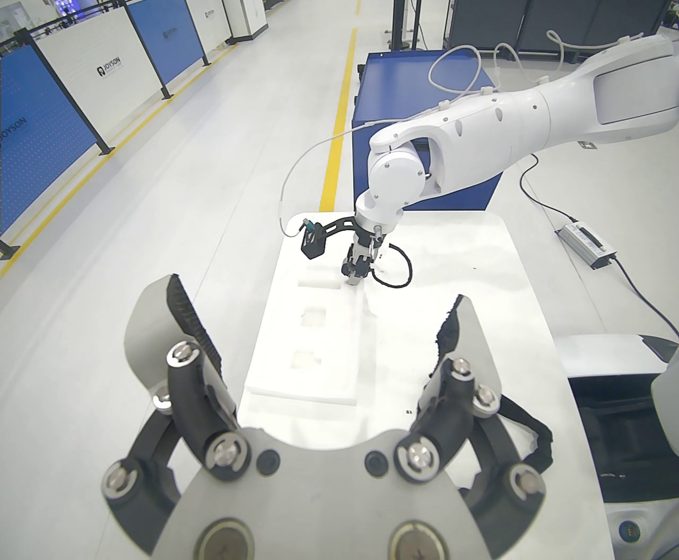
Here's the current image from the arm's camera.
[request] Range to the foam block located at 318,343 in m? Digits only.
[reply] 0.49
[request] Range to point 264,167 in m? Digits only.
[reply] 2.04
[request] Range to point 277,15 in m? Digits only.
[reply] 5.50
[request] Range to point 193,31 in m? Digits only.
[reply] 3.67
[request] Range to point 477,17 in m? Digits only.
[reply] 2.66
[request] Range to point 551,438 in m? Digits only.
[reply] 0.36
[request] Along the viewing direction, how far away is point 105,222 in m? Digits only.
[reply] 1.88
[request] I'd like the distance from the camera to point 360,51. Use m. Digits only.
[reply] 3.52
